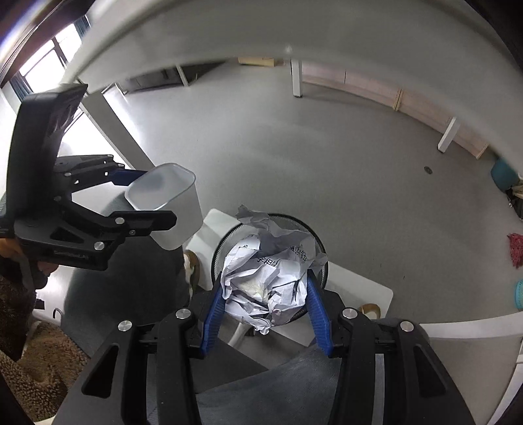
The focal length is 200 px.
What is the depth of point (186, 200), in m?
0.165
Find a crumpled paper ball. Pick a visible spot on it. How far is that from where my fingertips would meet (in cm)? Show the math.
Where the fingertips would meet: pixel (265, 280), depth ≈ 12.9 cm
Crumpled paper ball: pixel (268, 271), depth ≈ 10.2 cm
Forward = object depth - fingertip depth = 10.2 - 12.9 = -2.7 cm
Right of the fingertips ≈ 0.1 cm
Down from the fingertips ≈ -1.3 cm
Total distance = √(forward² + right² + down²) = √((-2.7)² + 0.1² + (-1.3)²) = 3.0 cm
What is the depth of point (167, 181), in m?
0.161
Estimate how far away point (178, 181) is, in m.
0.162
